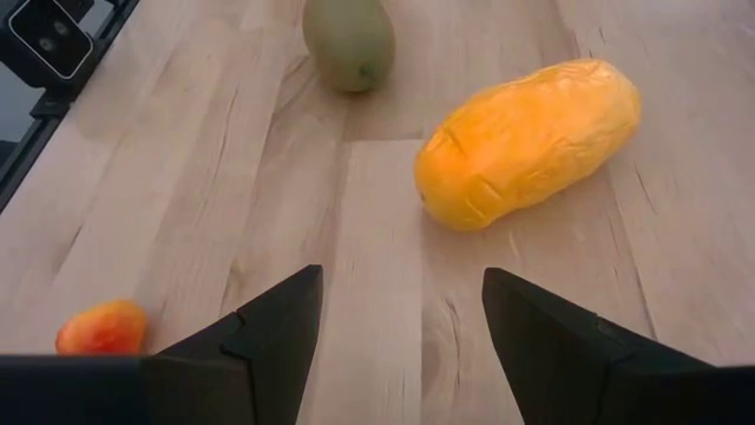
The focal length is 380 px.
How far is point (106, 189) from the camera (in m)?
0.219
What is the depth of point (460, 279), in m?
0.169
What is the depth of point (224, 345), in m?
0.062
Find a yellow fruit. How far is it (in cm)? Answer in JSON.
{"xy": [527, 141], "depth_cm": 14.6}
